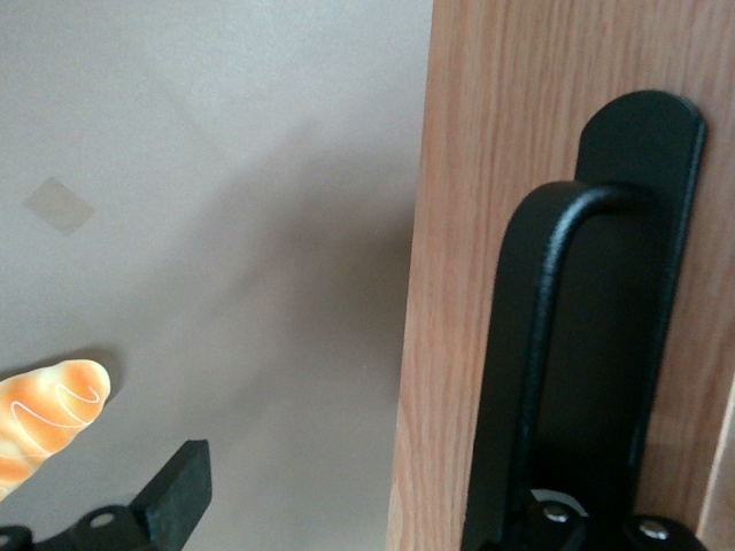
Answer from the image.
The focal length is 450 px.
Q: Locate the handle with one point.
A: x=541, y=343
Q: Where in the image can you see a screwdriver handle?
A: This image doesn't seem to have a screwdriver handle in it.
